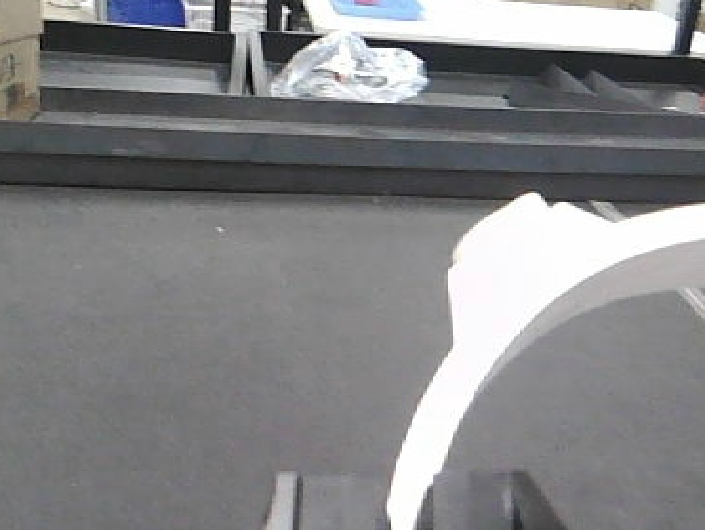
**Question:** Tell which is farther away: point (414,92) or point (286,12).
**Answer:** Point (286,12)

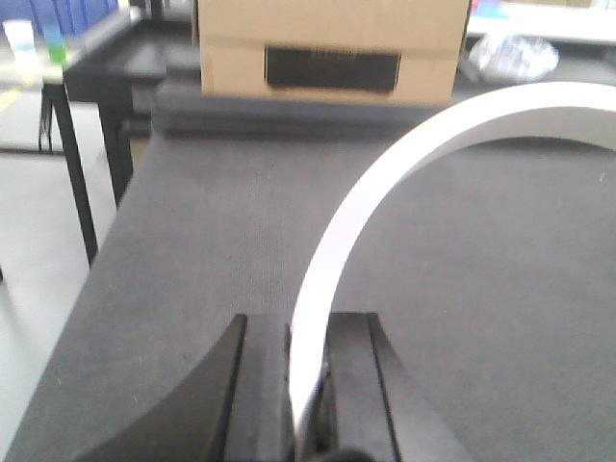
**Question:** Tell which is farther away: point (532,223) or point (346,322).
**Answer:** Point (532,223)

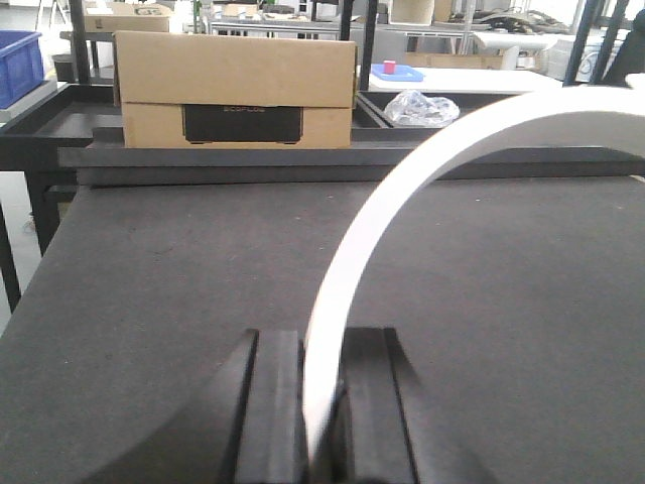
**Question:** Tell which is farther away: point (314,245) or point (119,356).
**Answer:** Point (314,245)

